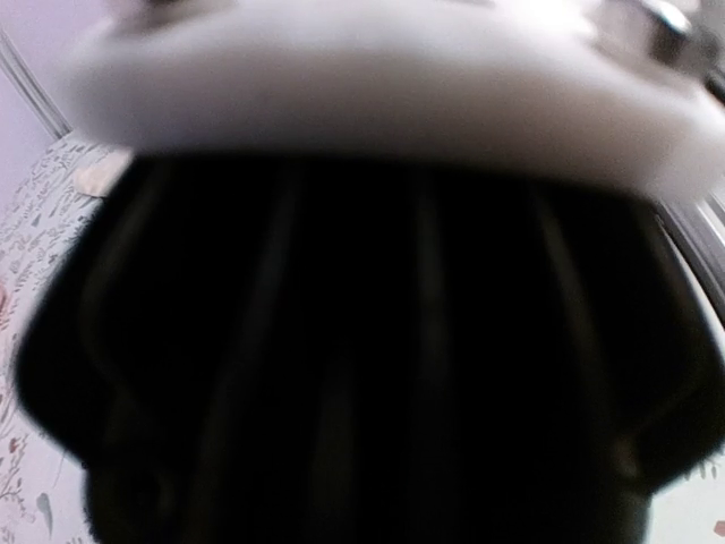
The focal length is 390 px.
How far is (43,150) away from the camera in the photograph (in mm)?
544

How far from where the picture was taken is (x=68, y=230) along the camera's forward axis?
292 millimetres

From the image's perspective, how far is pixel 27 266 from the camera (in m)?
0.285

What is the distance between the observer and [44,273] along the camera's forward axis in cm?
26.4

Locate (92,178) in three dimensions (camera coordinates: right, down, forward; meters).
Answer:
(-0.278, -0.092, 0.330)

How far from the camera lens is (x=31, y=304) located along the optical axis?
0.245 meters

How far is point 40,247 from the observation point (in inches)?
11.71

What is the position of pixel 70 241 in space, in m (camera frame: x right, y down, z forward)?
(-0.257, -0.022, 0.278)

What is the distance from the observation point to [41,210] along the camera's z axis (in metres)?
0.356

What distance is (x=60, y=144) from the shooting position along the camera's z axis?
505 mm

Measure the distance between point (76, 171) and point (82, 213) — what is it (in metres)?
0.125

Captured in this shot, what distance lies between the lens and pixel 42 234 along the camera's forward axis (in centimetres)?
31.5

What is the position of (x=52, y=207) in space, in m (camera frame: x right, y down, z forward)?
(-0.352, -0.068, 0.344)

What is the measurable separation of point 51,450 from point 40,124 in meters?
0.685
